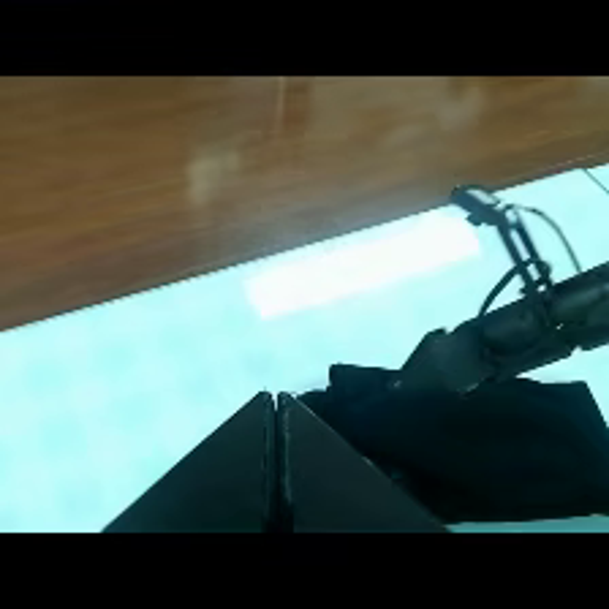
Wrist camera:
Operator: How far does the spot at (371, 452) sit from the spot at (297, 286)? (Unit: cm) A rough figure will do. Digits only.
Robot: 25
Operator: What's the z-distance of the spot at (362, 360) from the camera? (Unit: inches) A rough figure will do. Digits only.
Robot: 31
